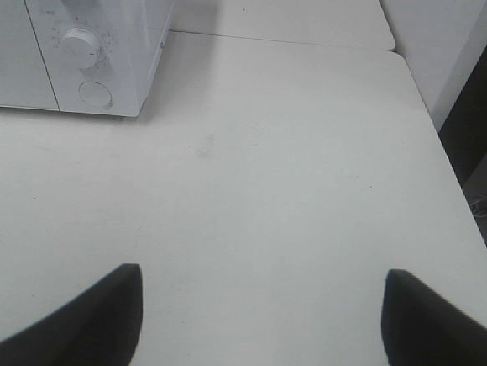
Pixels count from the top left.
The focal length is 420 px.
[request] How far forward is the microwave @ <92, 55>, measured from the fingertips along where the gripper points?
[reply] 35.7 centimetres forward.
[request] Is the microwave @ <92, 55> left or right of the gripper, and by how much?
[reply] Roughly 17.3 centimetres to the left.
